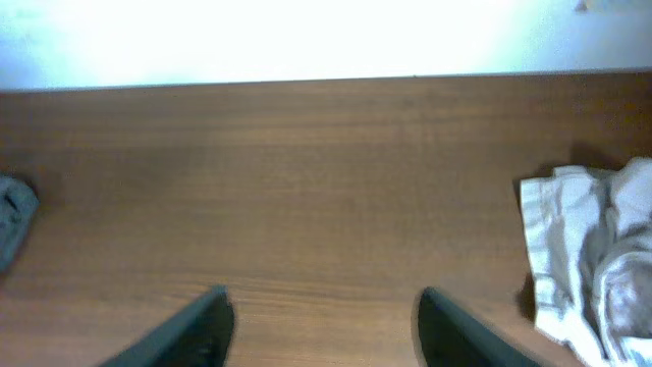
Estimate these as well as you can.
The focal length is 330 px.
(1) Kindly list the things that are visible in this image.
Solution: Wooden surface, pale crumpled cloth, dark blue-grey cloth-like item, two gripper fingers
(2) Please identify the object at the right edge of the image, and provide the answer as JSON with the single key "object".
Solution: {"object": "crumpled pale cloth"}
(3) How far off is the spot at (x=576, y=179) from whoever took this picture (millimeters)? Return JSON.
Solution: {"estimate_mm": 482}
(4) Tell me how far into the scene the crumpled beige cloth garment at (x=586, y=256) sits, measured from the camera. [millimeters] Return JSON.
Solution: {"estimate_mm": 439}
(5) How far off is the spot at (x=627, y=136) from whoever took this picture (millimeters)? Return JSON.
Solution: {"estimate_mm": 547}
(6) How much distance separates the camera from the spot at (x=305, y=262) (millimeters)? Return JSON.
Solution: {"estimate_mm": 504}
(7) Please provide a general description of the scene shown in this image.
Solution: The image shows a brown wooden surface, largely bare in the middle, with a crumpled pale cloth at the right and a dark blue-grey, cloth-like item partly visible at the left edge. Two dark gripper fingers extend into view from the bottom, and a very bright, whitish-blue area lies beyond the surface at the top.
